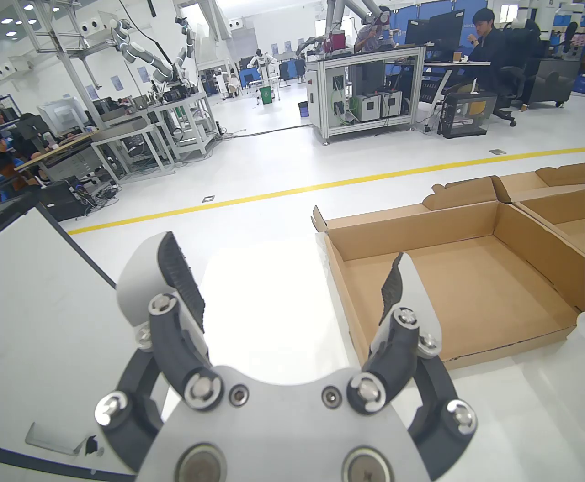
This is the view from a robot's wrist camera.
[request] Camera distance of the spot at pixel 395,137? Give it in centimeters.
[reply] 264
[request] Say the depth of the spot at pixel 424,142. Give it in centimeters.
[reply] 241
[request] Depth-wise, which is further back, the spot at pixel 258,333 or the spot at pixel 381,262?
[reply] spot at pixel 381,262
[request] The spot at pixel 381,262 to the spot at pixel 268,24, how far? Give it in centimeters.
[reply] 749
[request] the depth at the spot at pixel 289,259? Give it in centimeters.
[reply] 43
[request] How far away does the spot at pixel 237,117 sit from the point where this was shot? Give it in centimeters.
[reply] 512
